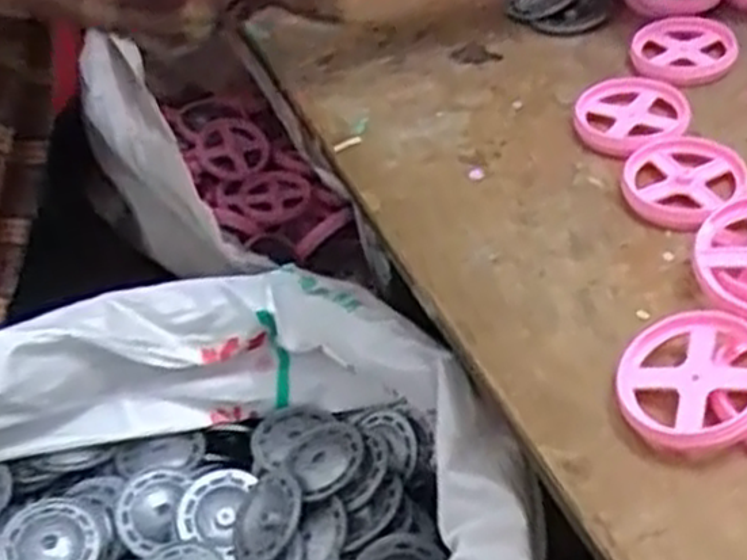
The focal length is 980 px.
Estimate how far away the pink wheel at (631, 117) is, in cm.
55.9
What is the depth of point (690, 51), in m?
0.598
